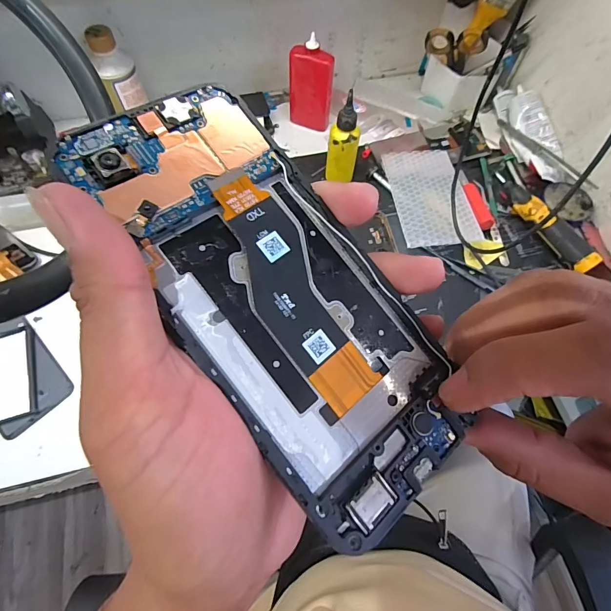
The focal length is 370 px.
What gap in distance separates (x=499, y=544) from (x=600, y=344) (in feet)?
1.581

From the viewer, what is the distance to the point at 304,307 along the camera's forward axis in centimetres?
13.0

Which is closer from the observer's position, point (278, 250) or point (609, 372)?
point (609, 372)

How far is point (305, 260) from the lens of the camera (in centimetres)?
13.6

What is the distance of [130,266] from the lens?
0.099 m

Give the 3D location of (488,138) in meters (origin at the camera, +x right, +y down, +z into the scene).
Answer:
(0.261, -0.237, 0.532)

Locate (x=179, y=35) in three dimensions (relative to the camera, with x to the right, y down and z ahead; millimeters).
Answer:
(-162, -346, 480)

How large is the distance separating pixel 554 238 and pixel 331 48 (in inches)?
15.56

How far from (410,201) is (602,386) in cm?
39.3

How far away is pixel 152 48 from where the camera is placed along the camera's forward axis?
1.591 ft

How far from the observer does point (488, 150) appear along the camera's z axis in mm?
519

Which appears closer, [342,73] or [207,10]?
[207,10]

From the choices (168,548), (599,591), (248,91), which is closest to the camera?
(168,548)

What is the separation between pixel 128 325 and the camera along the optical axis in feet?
0.314

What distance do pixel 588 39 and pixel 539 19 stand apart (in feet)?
0.275

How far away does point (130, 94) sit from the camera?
0.476 m

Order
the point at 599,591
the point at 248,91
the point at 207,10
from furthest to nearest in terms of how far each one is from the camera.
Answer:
the point at 248,91 → the point at 207,10 → the point at 599,591

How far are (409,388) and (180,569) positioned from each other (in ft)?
0.288

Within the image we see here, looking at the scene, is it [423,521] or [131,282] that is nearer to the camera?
[131,282]

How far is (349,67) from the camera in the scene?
0.561 m

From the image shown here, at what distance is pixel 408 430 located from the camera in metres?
0.128

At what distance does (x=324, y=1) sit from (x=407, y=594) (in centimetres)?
65.8

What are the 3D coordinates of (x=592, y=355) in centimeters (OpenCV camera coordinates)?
(7.8, 1.4, 10.2)
